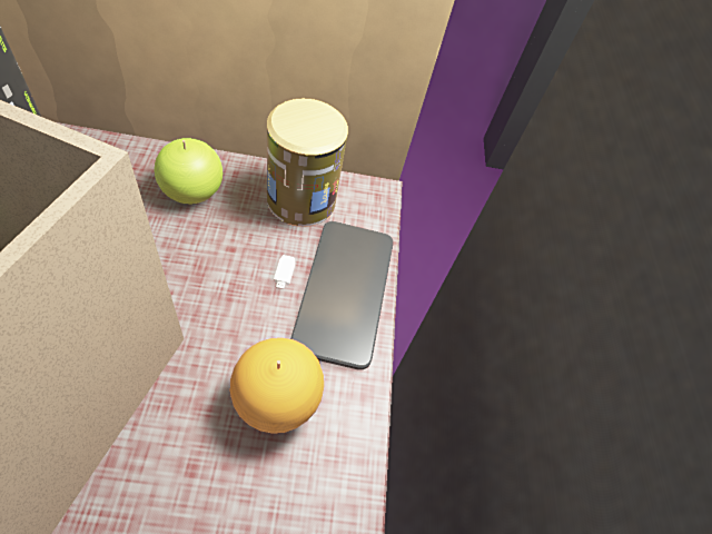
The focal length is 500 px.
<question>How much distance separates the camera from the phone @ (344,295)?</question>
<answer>roughly 481 millimeters</answer>
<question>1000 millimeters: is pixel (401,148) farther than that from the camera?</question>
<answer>no</answer>
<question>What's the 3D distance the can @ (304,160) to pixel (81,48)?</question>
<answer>roughly 334 millimeters</answer>
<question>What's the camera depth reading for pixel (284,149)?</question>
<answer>roughly 444 millimeters</answer>
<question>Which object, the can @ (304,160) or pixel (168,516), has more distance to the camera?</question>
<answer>the can @ (304,160)</answer>
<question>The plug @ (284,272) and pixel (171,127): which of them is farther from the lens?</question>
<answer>pixel (171,127)</answer>
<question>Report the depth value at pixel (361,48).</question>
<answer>roughly 545 millimeters</answer>
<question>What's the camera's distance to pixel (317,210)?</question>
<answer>roughly 510 millimeters</answer>
